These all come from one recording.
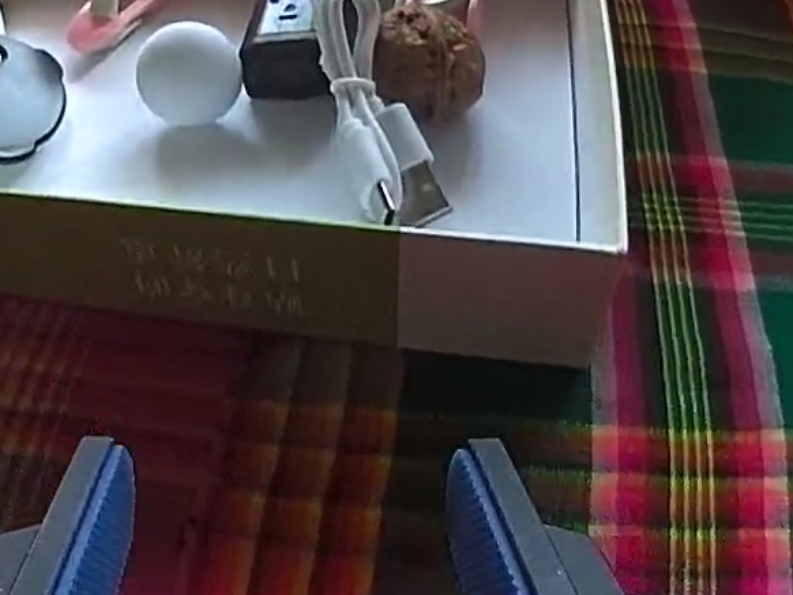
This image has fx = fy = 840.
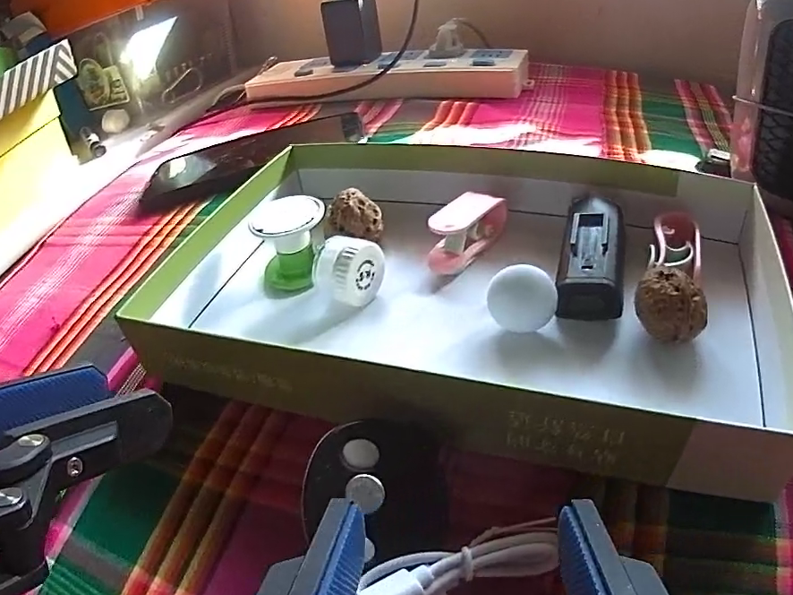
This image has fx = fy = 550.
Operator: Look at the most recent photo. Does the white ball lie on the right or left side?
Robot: Right.
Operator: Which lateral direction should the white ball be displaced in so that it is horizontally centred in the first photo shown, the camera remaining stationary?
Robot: Right.
